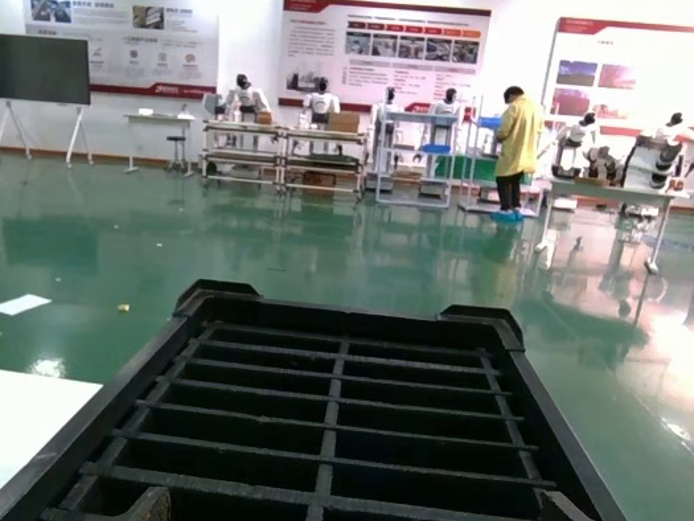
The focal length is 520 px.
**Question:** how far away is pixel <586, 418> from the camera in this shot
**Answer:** 2.10 metres

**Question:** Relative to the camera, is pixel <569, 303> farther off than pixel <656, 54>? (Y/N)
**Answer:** N

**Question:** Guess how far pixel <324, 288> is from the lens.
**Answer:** 3.21 metres

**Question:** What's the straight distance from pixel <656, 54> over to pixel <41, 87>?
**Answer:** 7.12 metres

